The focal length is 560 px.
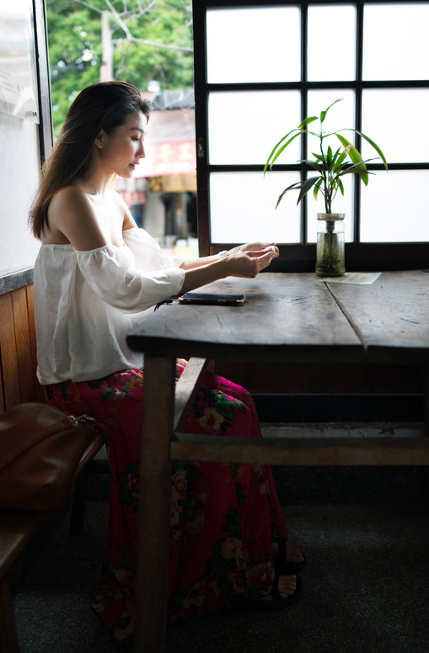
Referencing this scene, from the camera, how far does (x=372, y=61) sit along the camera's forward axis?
2.09 meters

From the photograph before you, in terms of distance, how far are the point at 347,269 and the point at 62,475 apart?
4.60 ft

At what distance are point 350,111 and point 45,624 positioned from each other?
1987 mm

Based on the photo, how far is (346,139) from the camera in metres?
2.02

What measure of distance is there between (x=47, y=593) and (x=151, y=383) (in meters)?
0.93

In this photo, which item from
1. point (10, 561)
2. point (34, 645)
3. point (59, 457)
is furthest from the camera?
point (34, 645)

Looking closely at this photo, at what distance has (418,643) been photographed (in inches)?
56.0

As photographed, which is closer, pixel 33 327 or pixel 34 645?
pixel 34 645

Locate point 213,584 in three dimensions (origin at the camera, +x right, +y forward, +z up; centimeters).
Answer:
(0, 154, -69)

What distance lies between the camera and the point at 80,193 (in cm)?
157

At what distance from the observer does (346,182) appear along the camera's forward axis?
2.18 meters

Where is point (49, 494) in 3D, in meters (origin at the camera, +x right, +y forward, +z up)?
(-0.32, 1.10, -0.32)

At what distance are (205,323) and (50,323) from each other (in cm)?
65

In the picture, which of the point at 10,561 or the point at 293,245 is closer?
the point at 10,561

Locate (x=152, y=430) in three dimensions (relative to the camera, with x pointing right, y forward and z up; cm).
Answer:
(-12, 113, -21)

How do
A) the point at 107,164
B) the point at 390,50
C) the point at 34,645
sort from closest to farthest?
the point at 34,645 < the point at 107,164 < the point at 390,50

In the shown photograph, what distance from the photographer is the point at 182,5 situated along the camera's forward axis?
8483 millimetres

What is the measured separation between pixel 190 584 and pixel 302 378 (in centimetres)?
94

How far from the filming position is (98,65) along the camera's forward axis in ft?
29.6

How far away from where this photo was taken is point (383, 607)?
5.12ft

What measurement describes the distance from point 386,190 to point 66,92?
8397 millimetres

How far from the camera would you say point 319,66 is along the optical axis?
6.89 ft

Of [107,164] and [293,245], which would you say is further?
[293,245]
